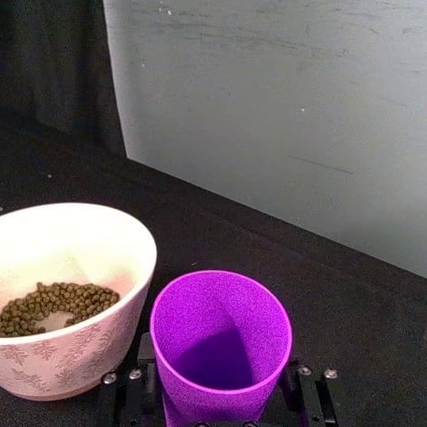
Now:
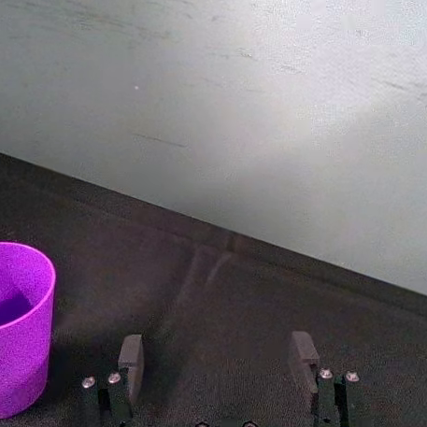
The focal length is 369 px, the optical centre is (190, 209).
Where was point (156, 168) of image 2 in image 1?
[317, 194]
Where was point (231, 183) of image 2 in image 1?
[408, 216]
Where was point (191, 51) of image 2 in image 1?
[371, 69]
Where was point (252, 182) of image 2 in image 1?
out of view
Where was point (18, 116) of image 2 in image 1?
[181, 138]
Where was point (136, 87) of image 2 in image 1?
[303, 109]
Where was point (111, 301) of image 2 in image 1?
[305, 355]
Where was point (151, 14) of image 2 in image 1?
[327, 33]
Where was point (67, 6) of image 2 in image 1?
[238, 33]
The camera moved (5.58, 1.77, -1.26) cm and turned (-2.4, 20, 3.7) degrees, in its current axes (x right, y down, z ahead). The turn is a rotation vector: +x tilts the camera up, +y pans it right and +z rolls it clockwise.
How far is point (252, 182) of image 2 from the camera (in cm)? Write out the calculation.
Same point in image 1: out of view, so can't triangulate
Estimated depth: about 69.8 cm
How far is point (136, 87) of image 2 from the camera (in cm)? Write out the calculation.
Same point in image 1: (303, 109)
Lens distortion: small
Without the rotation = (303, 109) rotated by (2.4, -20, -3.7) degrees = (165, 94)
Disparity in x = 165 - 136 = 29 px
Pixels from centre = 165 - 190 = -25 px
Depth = (focal length * move right - pixels from centre * move ahead) / disparity = (369 * 5.58 - (-25) * (-1.26)) / 29 = (2059.02 - 31.5) / 29 = 2027.52 / 29 = 69.9 cm
